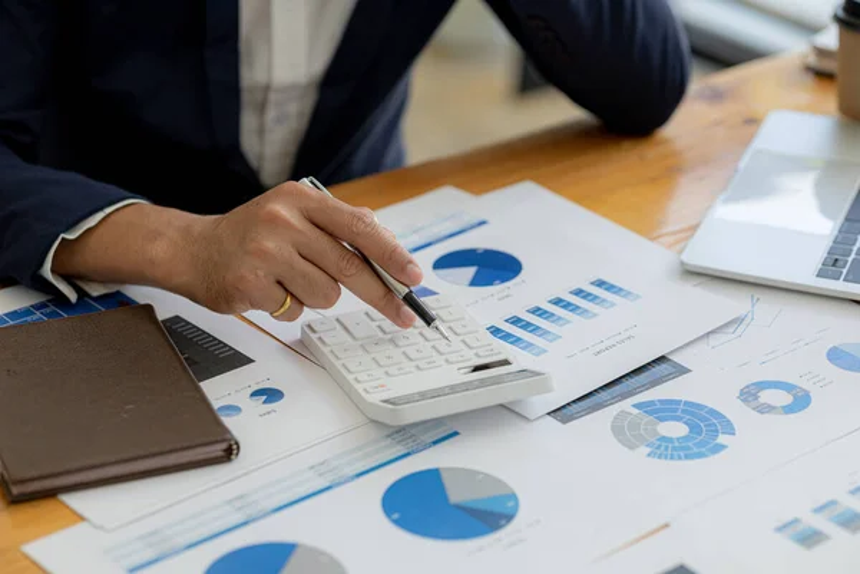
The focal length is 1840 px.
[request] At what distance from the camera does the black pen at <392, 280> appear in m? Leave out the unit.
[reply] 1.19
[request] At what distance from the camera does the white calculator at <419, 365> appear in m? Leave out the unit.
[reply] 1.15
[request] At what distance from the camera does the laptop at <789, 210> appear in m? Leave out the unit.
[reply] 1.39
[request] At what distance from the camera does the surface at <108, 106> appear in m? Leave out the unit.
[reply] 1.51
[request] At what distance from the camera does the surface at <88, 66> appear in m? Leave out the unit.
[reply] 1.48
